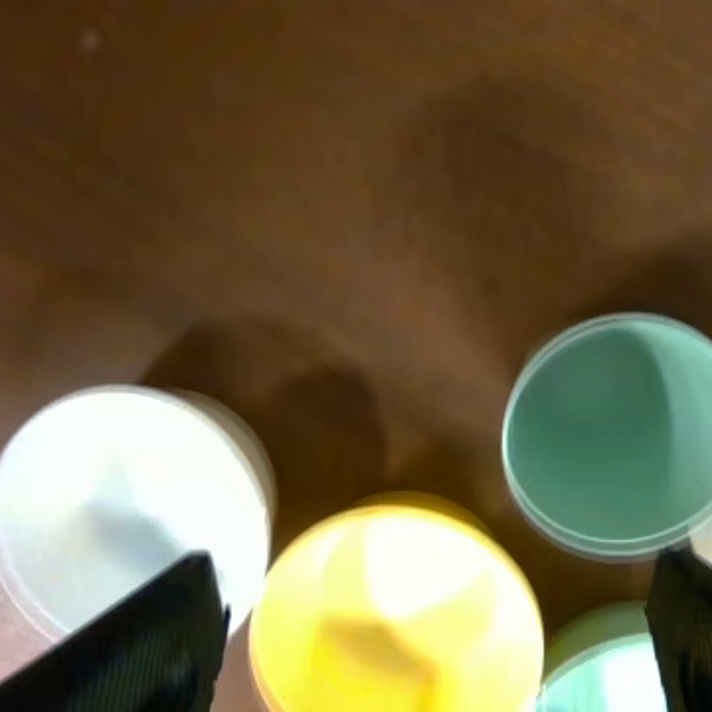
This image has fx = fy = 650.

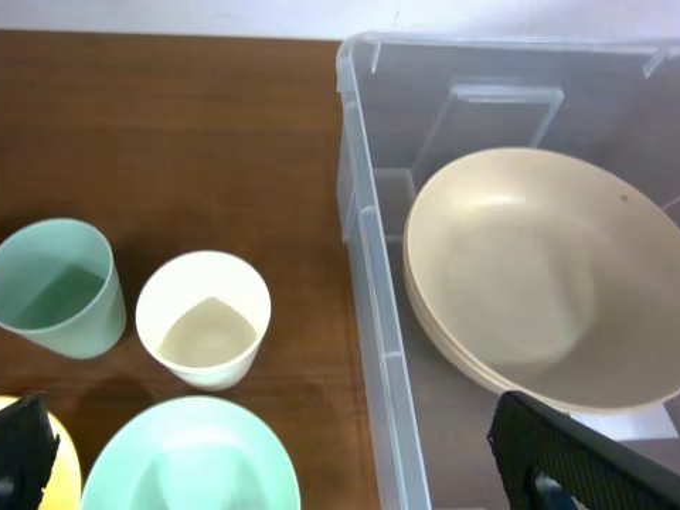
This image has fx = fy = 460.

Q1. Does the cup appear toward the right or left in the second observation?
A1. Left

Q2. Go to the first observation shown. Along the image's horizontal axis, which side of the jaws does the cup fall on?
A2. Right

